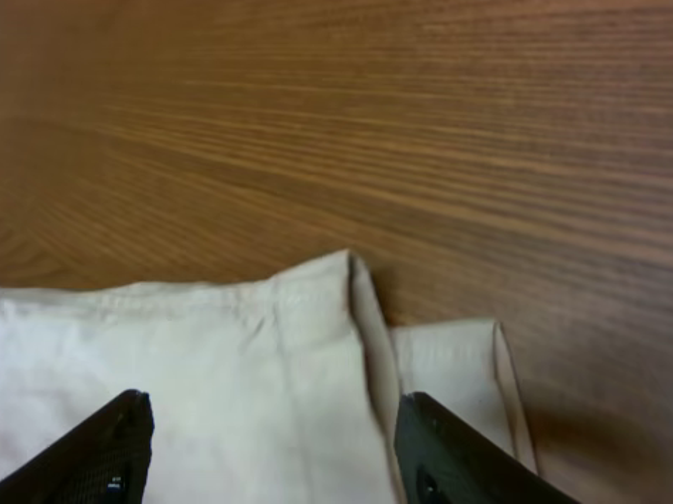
How far is the cloth at pixel (215, 348) from where the picture was taken?
Roughly 7.2 in from the viewpoint.
For alignment with the cloth at pixel (215, 348), what lateral step should the arm take?
Approximately 0.9 in to the left.
